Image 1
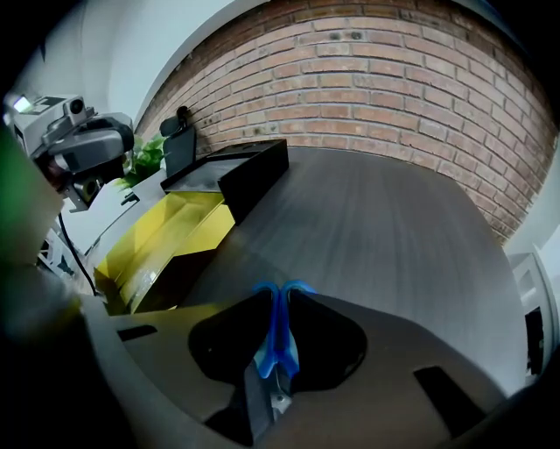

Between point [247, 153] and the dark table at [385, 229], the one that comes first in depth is the dark table at [385, 229].
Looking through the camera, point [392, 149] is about 0.351 meters away.
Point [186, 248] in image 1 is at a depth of 0.130 meters.
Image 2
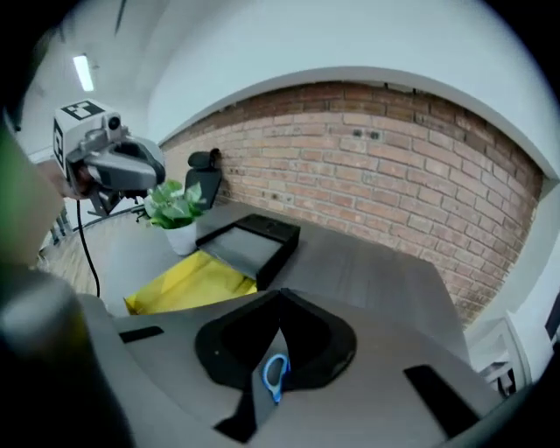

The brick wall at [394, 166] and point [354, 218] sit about 0.270 meters from each other.
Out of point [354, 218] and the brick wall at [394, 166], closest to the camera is the brick wall at [394, 166].
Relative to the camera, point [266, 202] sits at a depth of 0.789 meters.
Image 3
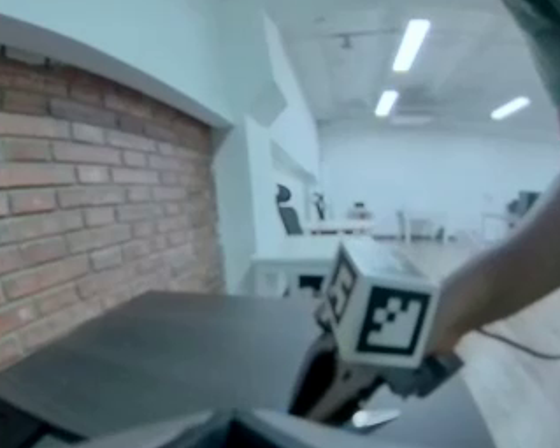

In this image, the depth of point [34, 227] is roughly 0.419 meters.
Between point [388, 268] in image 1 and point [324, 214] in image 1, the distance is 0.117 meters.
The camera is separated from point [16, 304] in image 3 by 0.349 meters.
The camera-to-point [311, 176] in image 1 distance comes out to 0.300 meters.
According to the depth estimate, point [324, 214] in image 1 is 0.202 meters from the camera.
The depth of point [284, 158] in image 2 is 0.643 meters.
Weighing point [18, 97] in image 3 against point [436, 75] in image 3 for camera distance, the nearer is point [18, 97] in image 3.
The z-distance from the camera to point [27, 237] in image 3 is 0.400 meters.
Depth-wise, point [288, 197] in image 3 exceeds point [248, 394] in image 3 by 1.994 meters.
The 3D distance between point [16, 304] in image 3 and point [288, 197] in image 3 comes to 2.072 meters.
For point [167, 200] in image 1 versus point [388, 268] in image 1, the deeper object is point [167, 200] in image 1.
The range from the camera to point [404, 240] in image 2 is 0.444 meters.
